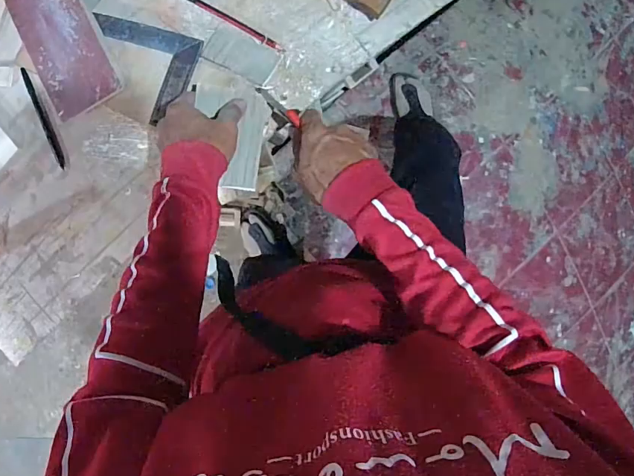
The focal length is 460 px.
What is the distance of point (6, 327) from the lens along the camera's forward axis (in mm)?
544

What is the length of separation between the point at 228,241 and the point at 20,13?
2.893 ft

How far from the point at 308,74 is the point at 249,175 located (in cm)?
14.6

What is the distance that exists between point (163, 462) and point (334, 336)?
18.7 centimetres

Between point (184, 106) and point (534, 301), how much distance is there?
3.978ft

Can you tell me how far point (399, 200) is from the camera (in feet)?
1.373

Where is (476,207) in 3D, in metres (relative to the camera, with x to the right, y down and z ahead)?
(0.447, -0.090, 1.228)

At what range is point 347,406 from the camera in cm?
26.4

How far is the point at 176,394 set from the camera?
327 millimetres

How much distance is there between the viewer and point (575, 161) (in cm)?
122.4

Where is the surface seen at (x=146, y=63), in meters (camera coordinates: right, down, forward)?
(-0.190, -0.210, 0.484)

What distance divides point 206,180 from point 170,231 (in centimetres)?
6.0

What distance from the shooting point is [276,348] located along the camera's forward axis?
39.0cm

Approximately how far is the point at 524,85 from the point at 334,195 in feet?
3.339

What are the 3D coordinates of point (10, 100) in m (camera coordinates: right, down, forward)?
(-0.391, -0.196, 0.486)

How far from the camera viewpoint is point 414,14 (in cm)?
52.0

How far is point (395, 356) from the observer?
32.6cm

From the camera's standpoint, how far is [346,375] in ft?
0.976
